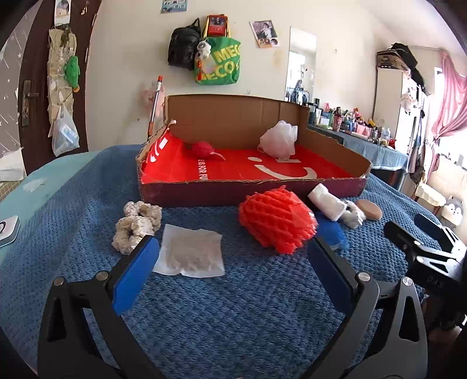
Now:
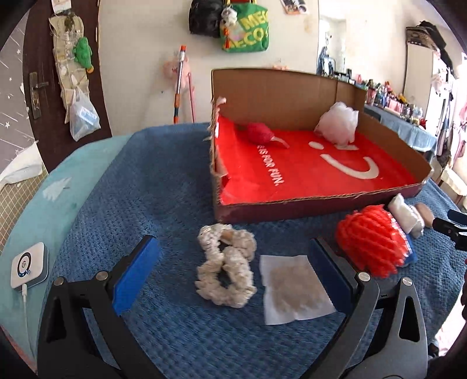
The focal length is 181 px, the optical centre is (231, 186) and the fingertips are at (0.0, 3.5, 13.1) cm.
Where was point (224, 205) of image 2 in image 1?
[143, 184]
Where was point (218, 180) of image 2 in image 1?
[139, 164]
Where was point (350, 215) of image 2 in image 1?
[251, 196]
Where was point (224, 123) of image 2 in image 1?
[173, 141]
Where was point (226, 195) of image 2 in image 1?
[146, 178]
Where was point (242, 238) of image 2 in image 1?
[153, 209]
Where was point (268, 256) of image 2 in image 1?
[171, 225]
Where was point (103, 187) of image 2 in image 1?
[71, 183]
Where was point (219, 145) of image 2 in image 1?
[161, 154]
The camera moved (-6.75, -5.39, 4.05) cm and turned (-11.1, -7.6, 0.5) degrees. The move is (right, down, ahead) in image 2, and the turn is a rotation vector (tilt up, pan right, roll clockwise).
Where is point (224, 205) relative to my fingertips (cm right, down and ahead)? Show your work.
Same point in image 1: (143, 184)
Lens distortion: small
With the camera's turn undone = (143, 184) rotated by (11.1, 7.6, -0.5) degrees = (170, 150)
Shift in y = 150 - 205 = -55 px
Pixels from centre = 150 - 186 = -36 px
Depth = (focal length * move down - pixels from centre * move ahead) / shift = (181 * (-5.39) - (-36) * 4.05) / (-55) = (-975.59 - (-145.8)) / (-55) = -829.79 / (-55) = 15.1 cm
Right of the camera = (x - centre x) * depth / focal length = (224 - 231) * 15.1 / 181 = -0.6 cm
Down from the camera = (y - centre y) * depth / focal length = (205 - 186) * 15.1 / 181 = 1.6 cm
Offset = (right, down, depth) - fingertips = (-0.6, 1.6, 15.1) - (0.0, 3.5, 13.1) = (-0.6, -1.9, 2.0) cm
Between the fingers? no
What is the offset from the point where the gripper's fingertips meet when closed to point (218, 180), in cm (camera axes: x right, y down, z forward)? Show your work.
Same point in image 1: (139, 164)
Lens distortion: too large to triangulate
Estimated depth: about 14.0 cm
Right of the camera = (x - centre x) * depth / focal length = (218 - 231) * 14.0 / 181 = -1.0 cm
Down from the camera = (y - centre y) * depth / focal length = (180 - 186) * 14.0 / 181 = -0.5 cm
Offset = (right, down, depth) - fingertips = (-1.0, -0.5, 14.0) - (0.0, 3.5, 13.1) = (-1.0, -4.0, 0.9) cm
Between the fingers? no
